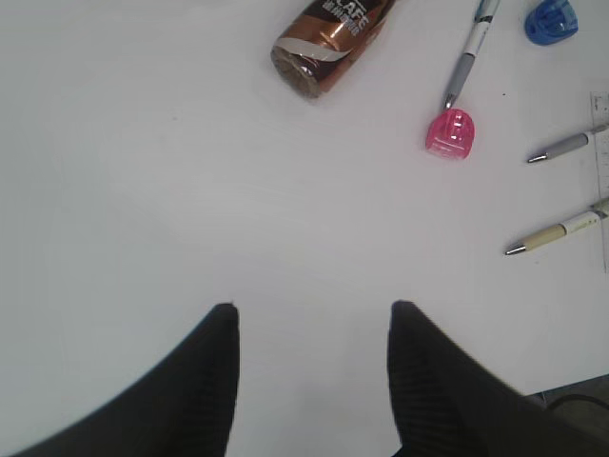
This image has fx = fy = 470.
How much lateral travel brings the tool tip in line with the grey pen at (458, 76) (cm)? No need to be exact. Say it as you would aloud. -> Thirteen centimetres to the right
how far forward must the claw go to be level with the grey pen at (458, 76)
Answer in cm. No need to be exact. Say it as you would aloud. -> Thirty-three centimetres
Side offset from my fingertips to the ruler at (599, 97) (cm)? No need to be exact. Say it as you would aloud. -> Twenty-six centimetres to the right
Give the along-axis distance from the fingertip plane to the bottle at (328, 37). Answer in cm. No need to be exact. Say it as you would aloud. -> Twenty-eight centimetres
